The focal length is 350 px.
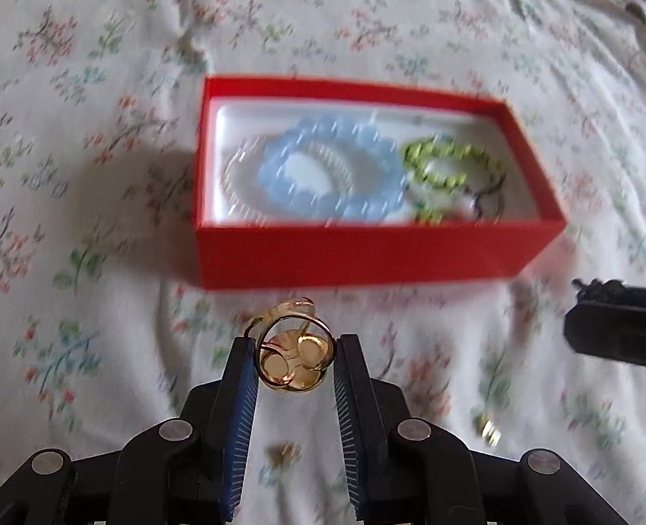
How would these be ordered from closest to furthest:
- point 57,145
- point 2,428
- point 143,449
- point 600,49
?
1. point 143,449
2. point 2,428
3. point 57,145
4. point 600,49

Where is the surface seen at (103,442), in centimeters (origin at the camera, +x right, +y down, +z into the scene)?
(-9.3, 8.0, 15.3)

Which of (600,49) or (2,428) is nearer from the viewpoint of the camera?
(2,428)

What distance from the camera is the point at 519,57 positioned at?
1.141 feet

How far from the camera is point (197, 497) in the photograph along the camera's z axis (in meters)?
0.067

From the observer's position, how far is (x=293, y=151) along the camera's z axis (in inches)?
8.02

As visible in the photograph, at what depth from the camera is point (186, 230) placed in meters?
0.212

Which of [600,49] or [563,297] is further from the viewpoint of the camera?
[600,49]

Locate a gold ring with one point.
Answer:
[294, 358]

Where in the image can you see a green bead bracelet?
[443, 169]

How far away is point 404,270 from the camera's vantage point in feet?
0.671

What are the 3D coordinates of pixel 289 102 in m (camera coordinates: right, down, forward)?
(-0.018, -0.086, 0.214)

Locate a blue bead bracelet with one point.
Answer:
[329, 173]

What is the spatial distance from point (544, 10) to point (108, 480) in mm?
553

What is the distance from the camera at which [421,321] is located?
20.9cm

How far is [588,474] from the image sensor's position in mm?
181

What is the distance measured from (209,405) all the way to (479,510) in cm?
6.5

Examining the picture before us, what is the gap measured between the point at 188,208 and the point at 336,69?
0.161 m

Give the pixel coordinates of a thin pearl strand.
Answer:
(237, 180)

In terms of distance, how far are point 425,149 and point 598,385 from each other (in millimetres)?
177

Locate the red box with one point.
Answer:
[357,254]

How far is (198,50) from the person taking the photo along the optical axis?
27.6cm
